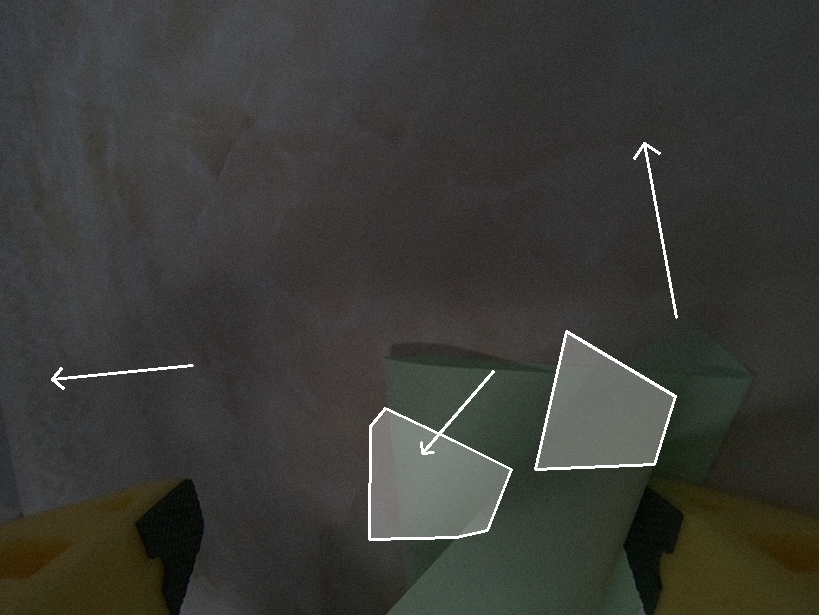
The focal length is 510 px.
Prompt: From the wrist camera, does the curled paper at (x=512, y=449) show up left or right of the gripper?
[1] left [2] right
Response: 2

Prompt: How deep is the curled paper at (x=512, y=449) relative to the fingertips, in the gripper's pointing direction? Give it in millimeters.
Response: 18 mm

